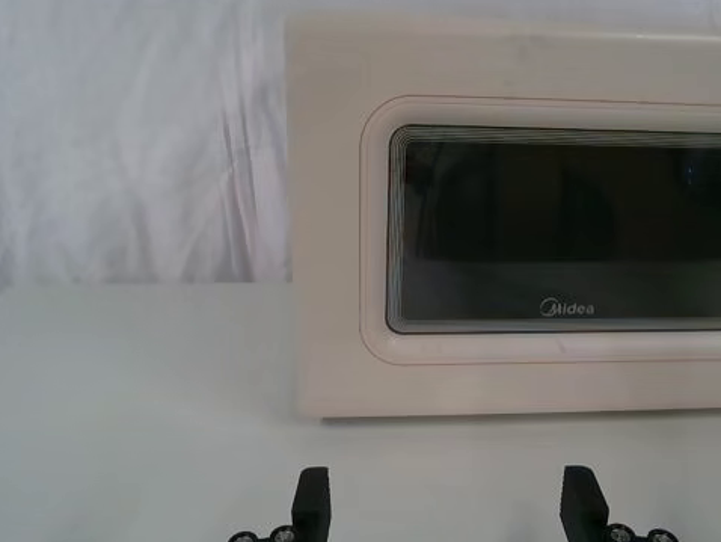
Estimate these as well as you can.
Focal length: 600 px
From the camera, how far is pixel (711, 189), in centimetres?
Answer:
Maybe 33.6 cm.
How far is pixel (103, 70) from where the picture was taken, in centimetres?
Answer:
About 63.0 cm from the camera.
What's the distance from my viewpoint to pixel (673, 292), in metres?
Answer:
0.362 m from the camera.
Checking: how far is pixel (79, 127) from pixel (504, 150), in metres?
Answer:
I get 0.499 m.
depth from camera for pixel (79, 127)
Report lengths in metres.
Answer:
Its depth is about 0.649 m.
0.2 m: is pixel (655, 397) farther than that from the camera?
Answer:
Yes
